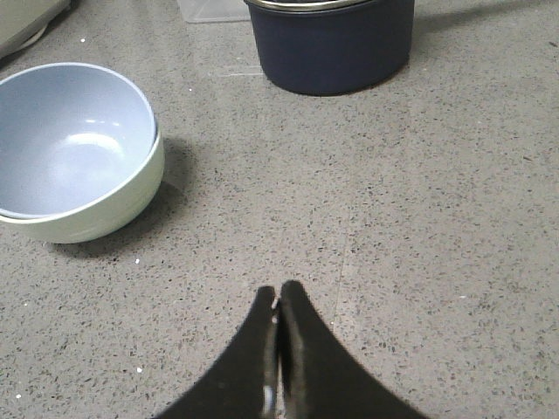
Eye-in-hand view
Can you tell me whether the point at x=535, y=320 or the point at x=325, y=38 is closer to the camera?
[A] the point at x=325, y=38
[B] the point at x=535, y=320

[B] the point at x=535, y=320

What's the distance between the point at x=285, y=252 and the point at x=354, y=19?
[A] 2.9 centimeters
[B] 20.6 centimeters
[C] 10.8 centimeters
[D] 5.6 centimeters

[B] 20.6 centimeters

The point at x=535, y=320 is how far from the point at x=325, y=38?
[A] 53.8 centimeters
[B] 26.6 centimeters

[B] 26.6 centimeters

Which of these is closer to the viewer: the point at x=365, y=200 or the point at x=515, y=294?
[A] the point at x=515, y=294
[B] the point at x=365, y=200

[A] the point at x=515, y=294

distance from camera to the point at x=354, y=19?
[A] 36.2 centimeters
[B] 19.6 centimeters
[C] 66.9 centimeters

[A] 36.2 centimeters

